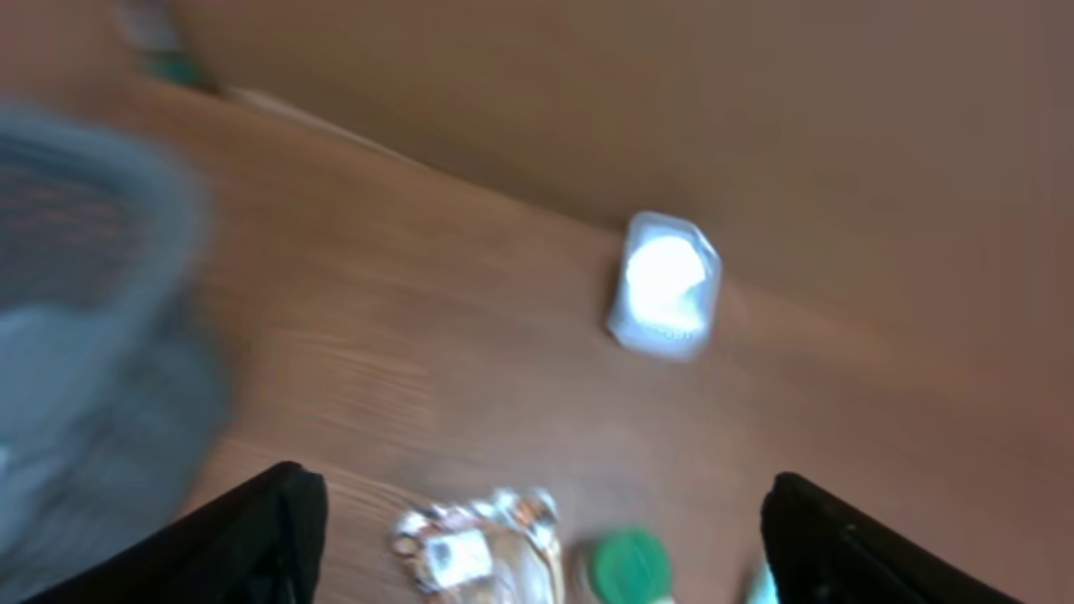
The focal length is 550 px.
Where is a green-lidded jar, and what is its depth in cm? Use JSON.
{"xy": [628, 564], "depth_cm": 44.4}
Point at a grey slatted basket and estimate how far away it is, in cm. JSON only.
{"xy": [113, 380], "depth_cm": 25.8}
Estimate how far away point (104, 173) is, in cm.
31.4
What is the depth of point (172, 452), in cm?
41.8
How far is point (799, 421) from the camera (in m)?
0.636
